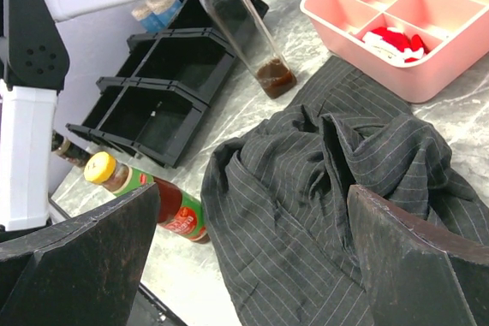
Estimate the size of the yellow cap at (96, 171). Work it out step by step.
Actual size ≈ 3.2 cm
Opposite edges: (90, 181), (109, 154)
Size in the image = √((109 - 90)² + (181 - 154)²) = 33 px
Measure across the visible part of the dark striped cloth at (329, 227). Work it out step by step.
Actual size ≈ 27.0 cm
Opposite edges: (234, 303), (442, 138)
Size in the image = √((442 - 234)² + (303 - 138)²) = 265 px
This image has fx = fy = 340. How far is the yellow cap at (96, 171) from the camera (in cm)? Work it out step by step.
Distance from the camera = focal length · actual size / size in the image = 340 · 3.2 / 33 = 33.0 cm
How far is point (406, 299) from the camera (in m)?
0.086
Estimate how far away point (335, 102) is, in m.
0.469
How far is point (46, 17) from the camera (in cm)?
40.0
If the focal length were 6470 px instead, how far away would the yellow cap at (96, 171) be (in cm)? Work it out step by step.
Distance from the camera = focal length · actual size / size in the image = 6470 · 3.2 / 33 = 627.4 cm
